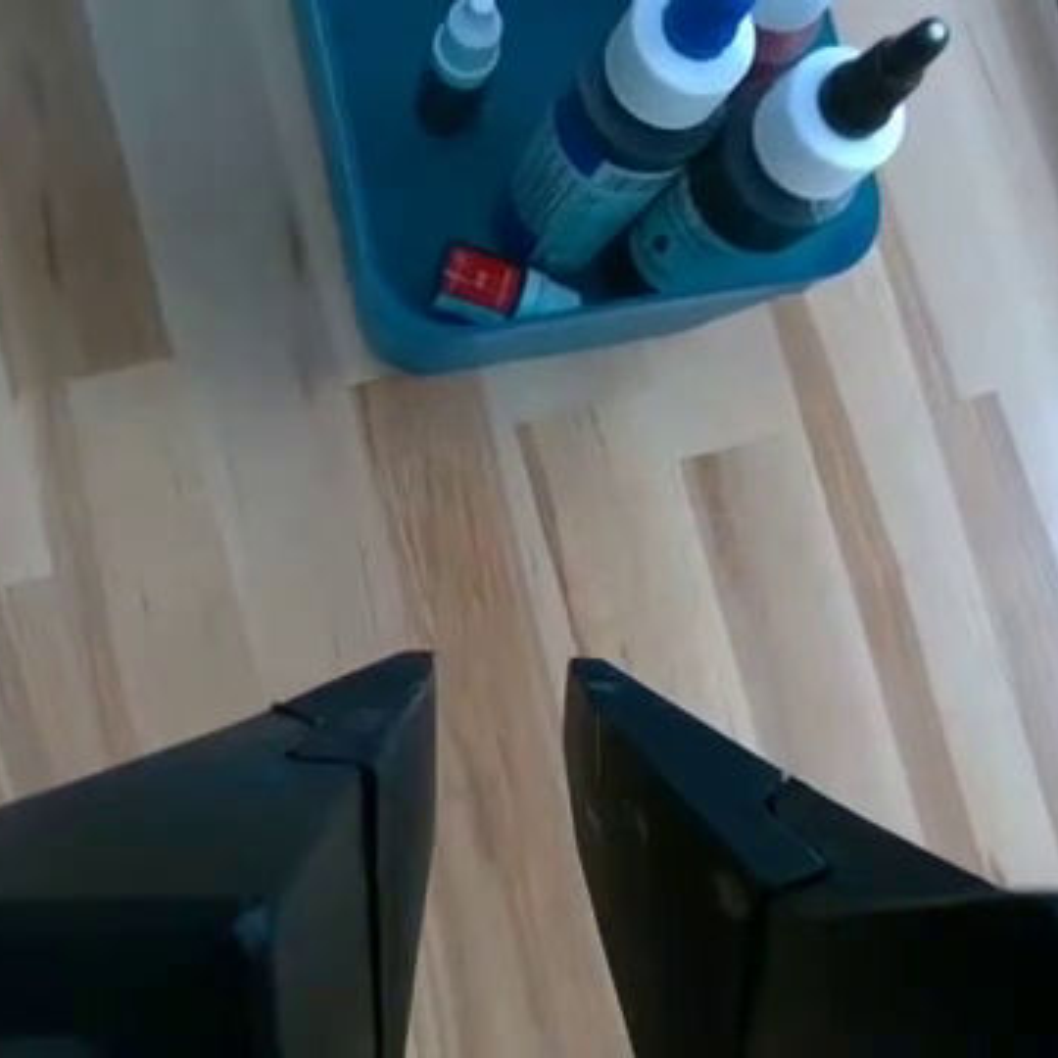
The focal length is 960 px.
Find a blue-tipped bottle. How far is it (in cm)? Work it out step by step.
Location: (627, 127)
Edges: (578, 84), (684, 164)
Size in the image = √((684 − 578)² + (164 − 84)²) = 133 px
True size ≈ 2.9 cm
Distance = focal length × true size ÷ size in the image = 960 × 2.9 ÷ 133 = 20.9 cm
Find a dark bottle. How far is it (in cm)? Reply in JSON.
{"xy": [809, 142], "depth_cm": 18.9}
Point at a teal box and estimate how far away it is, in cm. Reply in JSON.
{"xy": [418, 186], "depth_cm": 27.7}
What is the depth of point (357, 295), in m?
0.254
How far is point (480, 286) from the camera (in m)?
0.257
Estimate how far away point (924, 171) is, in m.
0.307
